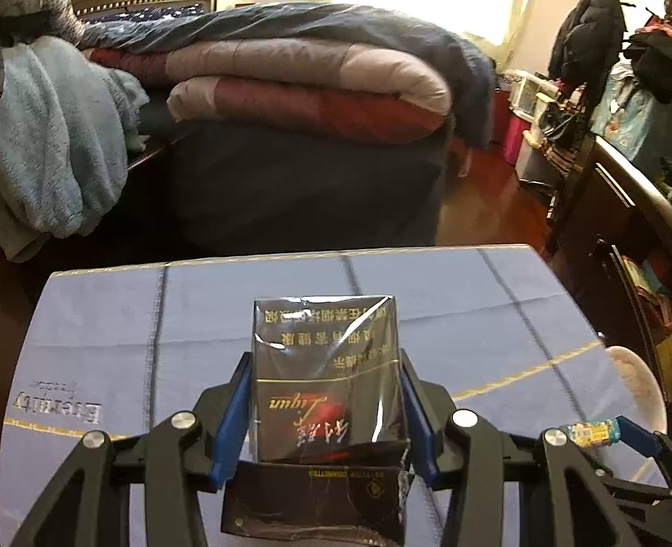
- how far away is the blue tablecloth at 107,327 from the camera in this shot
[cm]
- It's 20.3 cm away.
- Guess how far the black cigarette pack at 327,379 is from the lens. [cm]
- About 9.8 cm.
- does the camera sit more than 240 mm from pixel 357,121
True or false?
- true
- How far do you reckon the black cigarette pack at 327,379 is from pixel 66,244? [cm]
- I'd say 56.2 cm.
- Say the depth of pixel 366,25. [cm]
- Roughly 40.0 cm.
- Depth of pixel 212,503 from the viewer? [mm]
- Around 136 mm.
